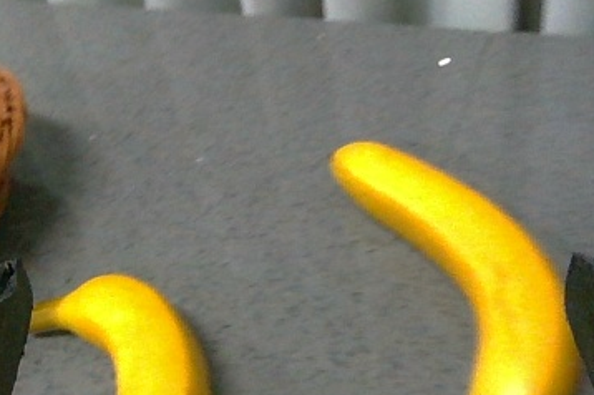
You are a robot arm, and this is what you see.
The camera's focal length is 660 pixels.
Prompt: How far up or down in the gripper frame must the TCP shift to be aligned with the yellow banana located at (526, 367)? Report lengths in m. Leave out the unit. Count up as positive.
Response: -0.133

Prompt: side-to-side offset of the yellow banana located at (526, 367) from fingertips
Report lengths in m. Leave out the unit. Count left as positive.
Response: -0.106

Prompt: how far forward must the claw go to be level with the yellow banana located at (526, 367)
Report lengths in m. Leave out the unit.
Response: 0.093

